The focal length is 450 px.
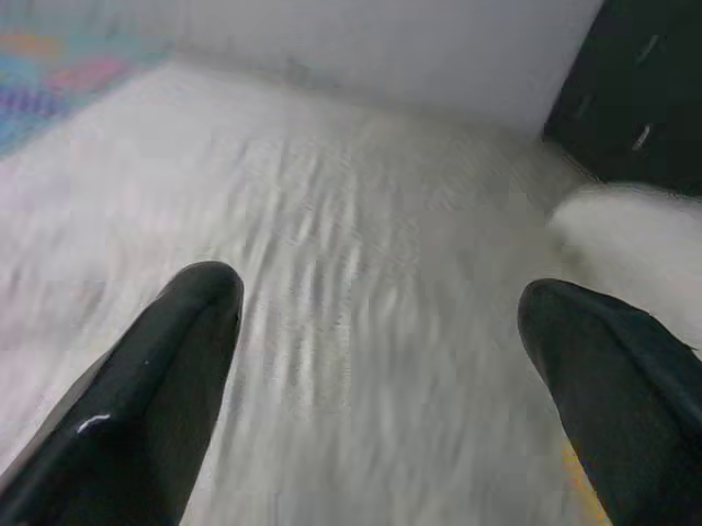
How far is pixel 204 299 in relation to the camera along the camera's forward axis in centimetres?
8.1

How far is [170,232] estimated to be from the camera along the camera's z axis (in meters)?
0.556

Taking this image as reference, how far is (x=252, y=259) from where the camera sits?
552 millimetres

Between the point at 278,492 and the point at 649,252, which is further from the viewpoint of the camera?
the point at 649,252

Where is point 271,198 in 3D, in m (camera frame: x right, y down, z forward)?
(-0.130, -0.100, 0.693)

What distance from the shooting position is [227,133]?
86.4cm

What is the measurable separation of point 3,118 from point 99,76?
305mm

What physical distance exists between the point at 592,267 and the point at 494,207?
238mm

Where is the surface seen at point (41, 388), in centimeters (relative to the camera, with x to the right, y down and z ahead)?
(-24.6, 9.9, 34.8)

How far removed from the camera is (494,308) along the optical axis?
1.963ft

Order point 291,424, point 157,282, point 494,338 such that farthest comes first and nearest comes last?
1. point 494,338
2. point 157,282
3. point 291,424

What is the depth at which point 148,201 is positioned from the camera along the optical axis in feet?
1.979

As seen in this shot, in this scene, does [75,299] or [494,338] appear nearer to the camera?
[75,299]

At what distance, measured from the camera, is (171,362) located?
6.5 centimetres

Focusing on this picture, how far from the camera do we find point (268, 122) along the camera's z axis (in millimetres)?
973

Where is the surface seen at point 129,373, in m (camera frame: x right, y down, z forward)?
(-0.031, 0.015, 0.062)

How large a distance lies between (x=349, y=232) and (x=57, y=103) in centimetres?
58.2

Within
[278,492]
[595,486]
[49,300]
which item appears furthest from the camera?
[49,300]

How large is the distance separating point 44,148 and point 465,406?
67.9 centimetres

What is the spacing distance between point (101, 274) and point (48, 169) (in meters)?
0.253

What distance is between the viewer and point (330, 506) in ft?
1.071

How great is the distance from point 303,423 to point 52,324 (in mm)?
244

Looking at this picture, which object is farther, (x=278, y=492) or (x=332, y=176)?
(x=332, y=176)
